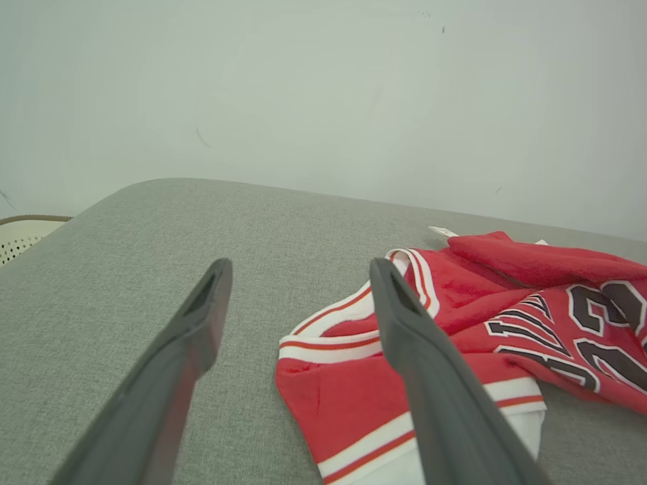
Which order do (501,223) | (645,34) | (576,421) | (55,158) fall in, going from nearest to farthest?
(576,421) → (501,223) → (645,34) → (55,158)

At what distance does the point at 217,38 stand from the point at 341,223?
393 millimetres

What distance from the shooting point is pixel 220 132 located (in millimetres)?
601

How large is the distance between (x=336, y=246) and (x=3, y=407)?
267mm

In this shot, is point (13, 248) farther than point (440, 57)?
Yes

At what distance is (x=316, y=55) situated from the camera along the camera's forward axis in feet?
1.807

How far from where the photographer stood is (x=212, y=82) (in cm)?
56.5

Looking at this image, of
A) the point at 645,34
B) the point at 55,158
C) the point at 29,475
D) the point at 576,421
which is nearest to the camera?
the point at 29,475

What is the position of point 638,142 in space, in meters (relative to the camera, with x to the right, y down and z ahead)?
(0.538, -0.172, 0.613)

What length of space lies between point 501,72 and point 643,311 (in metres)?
0.466

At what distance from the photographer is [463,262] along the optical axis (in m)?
0.310

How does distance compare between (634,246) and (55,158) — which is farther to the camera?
(55,158)

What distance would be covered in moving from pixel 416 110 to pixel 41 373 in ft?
1.945

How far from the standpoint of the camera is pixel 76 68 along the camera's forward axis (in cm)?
54.9

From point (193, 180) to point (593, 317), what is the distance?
1.529ft

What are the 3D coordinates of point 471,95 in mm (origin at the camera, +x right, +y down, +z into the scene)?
(239, -240, 581)

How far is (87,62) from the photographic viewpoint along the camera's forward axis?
54.5 centimetres

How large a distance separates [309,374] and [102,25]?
2.122ft

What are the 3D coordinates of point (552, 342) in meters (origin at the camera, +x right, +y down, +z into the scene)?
(0.138, 0.061, 0.222)

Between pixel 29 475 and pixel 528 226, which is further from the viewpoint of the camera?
pixel 528 226

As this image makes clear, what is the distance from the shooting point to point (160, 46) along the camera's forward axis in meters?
0.538

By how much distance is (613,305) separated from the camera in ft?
0.843

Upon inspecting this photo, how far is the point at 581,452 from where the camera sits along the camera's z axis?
202 millimetres
